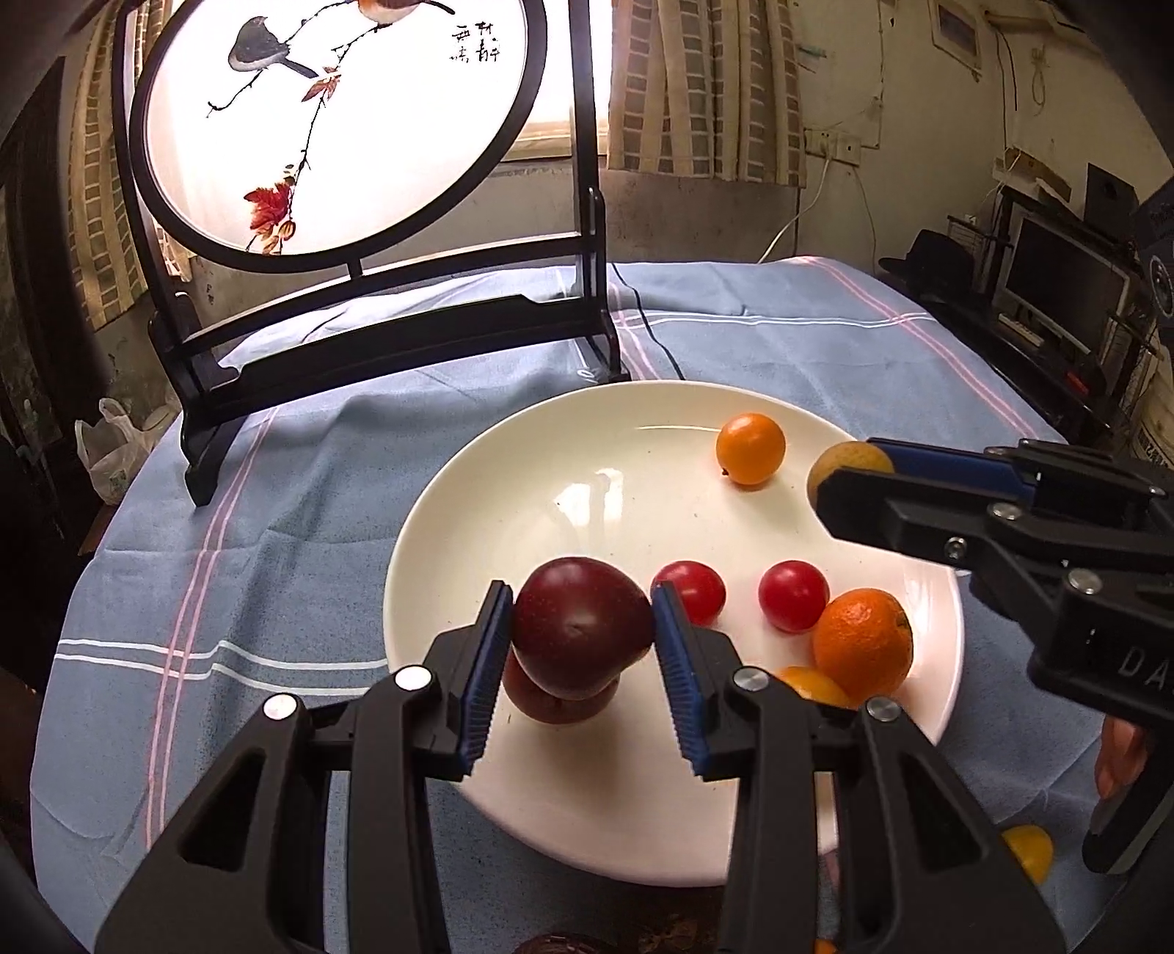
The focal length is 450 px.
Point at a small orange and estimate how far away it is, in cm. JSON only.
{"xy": [752, 445], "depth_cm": 22.4}
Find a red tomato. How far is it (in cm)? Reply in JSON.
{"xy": [792, 591], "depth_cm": 16.3}
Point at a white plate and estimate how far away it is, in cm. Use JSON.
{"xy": [613, 475], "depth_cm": 24.9}
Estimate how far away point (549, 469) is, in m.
0.247
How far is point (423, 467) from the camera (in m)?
0.277
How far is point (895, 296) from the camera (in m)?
0.453
